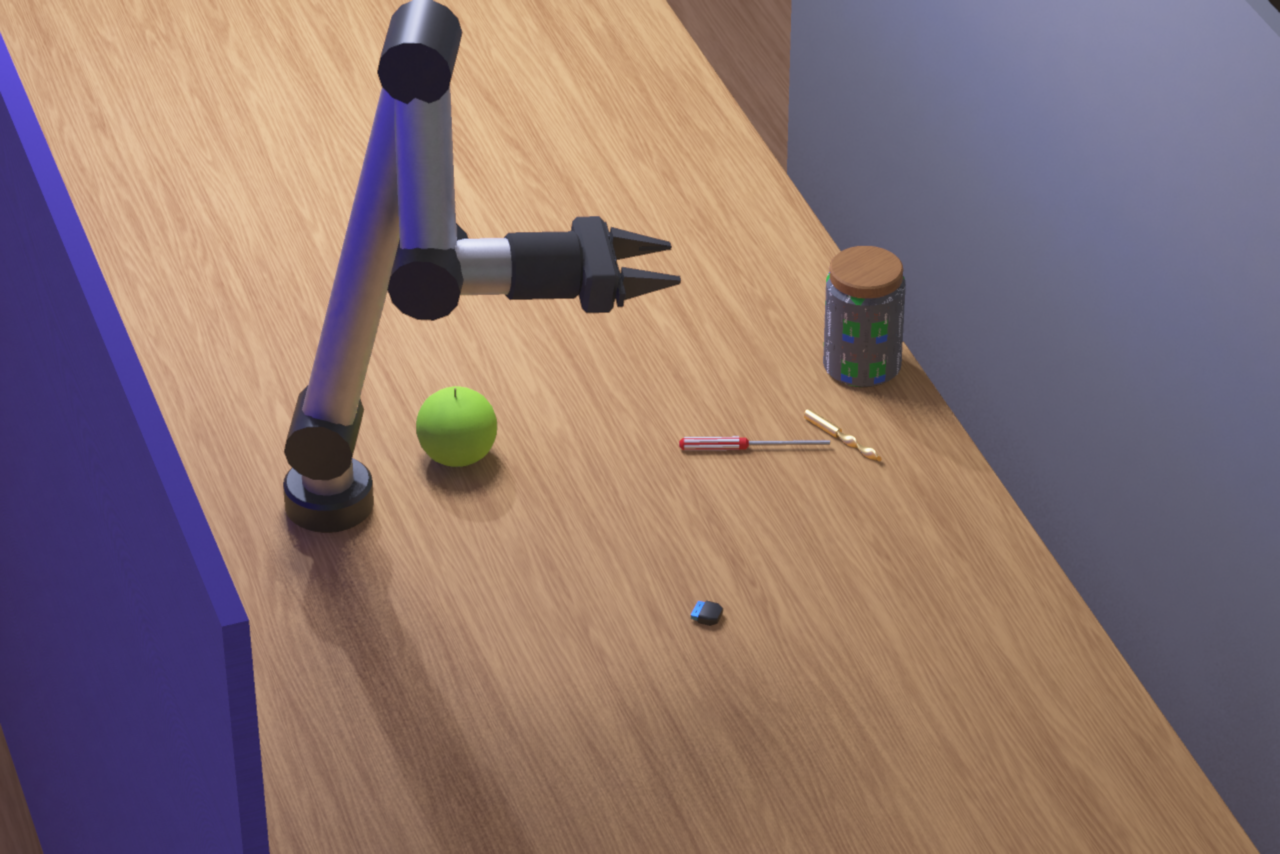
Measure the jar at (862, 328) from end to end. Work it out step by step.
Physical size ≈ 14.3 cm
Edge pixels: (860, 386), (867, 246)
Size in the image = √((867 − 860)² + (386 − 246)²) = 140 px
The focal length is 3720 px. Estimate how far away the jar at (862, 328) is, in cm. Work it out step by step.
Depth = focal length × physical size / size in the image = 3720 × 14.3 / 140 = 380.0 cm
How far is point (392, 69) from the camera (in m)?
3.25
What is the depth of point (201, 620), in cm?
269.7
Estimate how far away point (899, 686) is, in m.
3.40
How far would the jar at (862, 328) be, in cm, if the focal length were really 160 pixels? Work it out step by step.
Depth = focal length × physical size / size in the image = 160 × 14.3 / 140 = 16.3 cm
